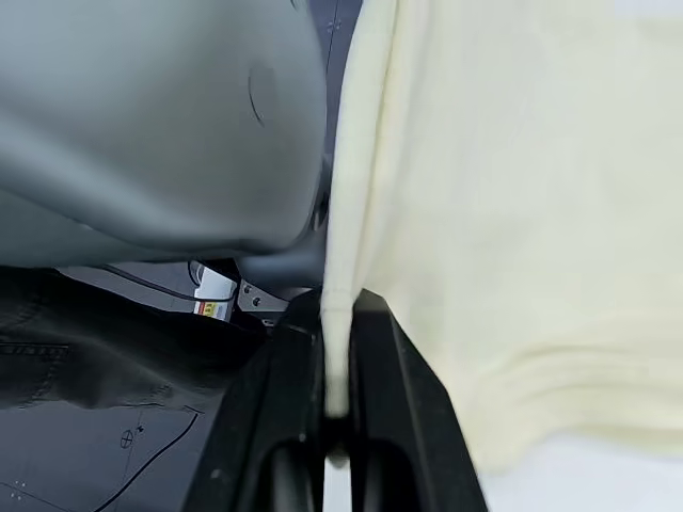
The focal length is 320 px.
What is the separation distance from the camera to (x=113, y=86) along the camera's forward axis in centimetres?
8.4

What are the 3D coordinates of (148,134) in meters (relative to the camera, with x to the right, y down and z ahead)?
(-0.056, -0.040, 0.094)

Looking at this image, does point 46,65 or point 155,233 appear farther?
point 155,233

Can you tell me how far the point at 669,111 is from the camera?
160mm

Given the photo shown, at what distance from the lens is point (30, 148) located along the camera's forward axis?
0.251 ft

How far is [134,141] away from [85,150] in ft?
0.041

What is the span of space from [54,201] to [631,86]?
0.251 metres

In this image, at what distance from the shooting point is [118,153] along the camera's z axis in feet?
0.296

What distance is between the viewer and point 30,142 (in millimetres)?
76

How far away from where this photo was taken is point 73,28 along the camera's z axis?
7.5 centimetres

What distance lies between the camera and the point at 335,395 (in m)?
0.063

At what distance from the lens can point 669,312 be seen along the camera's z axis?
0.154 metres

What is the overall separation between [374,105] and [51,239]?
4.46 inches

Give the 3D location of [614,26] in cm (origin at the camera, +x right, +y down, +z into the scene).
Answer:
(14.4, -13.0, 16.6)

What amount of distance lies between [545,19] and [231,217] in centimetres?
18.6

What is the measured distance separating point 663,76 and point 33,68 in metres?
0.257

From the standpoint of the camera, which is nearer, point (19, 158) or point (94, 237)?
point (19, 158)

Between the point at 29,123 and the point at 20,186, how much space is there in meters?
0.017

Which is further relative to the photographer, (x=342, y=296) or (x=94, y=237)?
(x=94, y=237)

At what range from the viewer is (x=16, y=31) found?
67mm

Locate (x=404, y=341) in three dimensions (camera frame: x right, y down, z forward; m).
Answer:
(0.013, 0.014, 0.066)
